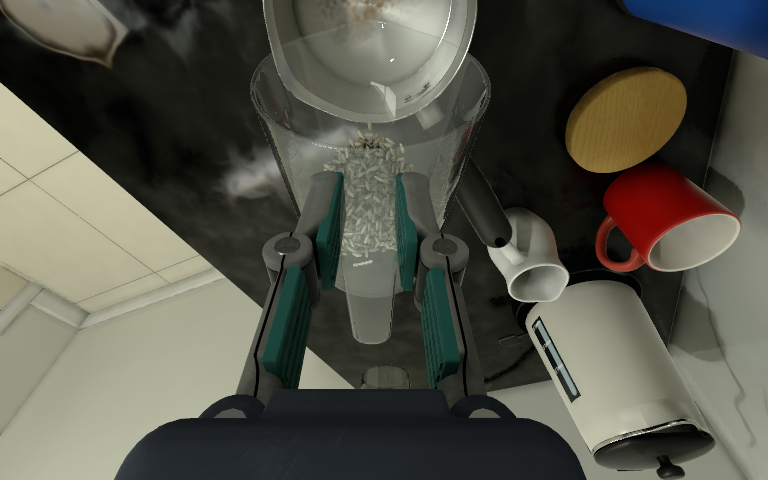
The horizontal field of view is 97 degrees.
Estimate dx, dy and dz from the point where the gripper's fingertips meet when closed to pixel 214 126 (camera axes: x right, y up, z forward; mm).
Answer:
(-165, 105, 205)

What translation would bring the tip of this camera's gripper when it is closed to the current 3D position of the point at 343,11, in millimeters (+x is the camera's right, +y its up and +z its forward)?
(-27, 174, 136)

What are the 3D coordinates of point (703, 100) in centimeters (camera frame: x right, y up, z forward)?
(31.1, 13.6, 32.9)

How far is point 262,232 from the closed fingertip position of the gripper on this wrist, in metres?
0.336

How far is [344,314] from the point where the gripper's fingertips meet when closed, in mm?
446

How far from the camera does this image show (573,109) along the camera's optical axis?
33.1 cm

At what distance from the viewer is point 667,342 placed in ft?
2.067

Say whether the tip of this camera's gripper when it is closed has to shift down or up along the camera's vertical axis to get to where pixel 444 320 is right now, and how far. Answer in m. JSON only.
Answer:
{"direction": "down", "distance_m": 0.029}

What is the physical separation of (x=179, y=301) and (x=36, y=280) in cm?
81.5

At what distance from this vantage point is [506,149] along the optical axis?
1.187 feet

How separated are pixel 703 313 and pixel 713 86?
338 mm

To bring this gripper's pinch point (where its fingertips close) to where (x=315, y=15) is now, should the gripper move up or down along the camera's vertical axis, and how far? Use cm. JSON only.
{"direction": "up", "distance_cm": 17.2}

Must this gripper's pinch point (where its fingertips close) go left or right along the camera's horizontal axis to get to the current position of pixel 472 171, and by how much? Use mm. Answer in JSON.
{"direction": "right", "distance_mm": 81}

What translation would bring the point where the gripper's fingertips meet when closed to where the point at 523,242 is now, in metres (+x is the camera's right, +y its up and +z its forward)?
(0.155, -0.012, 0.226)

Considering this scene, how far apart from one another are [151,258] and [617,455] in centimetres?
188.9

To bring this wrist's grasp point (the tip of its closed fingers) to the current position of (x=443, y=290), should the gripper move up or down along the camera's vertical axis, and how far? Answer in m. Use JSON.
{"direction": "down", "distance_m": 0.023}

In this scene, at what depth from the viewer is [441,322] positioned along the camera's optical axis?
8.4 cm

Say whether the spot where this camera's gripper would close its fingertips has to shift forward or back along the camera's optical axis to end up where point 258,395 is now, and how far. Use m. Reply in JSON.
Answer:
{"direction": "back", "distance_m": 0.060}

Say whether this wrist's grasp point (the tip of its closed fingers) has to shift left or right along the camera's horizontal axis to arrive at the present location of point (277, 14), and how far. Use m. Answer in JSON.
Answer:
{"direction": "left", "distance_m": 0.066}

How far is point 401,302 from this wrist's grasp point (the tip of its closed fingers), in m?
0.418
